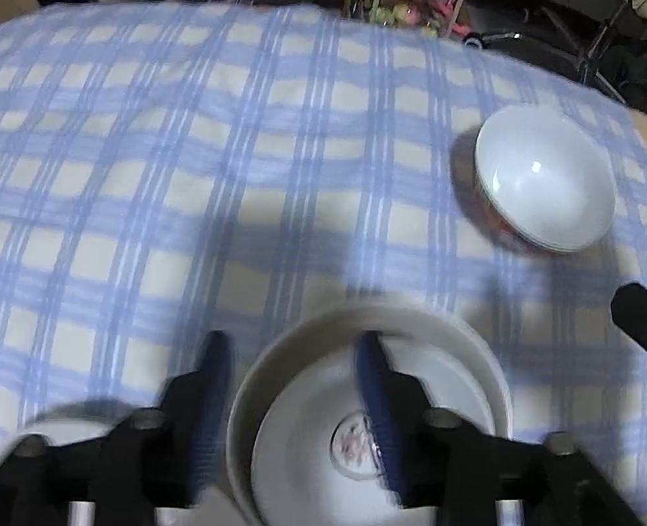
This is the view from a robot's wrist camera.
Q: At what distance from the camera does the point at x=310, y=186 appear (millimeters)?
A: 267 mm
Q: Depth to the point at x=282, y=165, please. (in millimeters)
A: 275 mm
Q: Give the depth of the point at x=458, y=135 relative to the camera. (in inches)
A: 11.6 in
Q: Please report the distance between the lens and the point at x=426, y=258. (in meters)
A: 0.258 m
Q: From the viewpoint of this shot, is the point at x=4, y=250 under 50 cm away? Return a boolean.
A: True
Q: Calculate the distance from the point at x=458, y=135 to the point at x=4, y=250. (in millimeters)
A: 355 mm
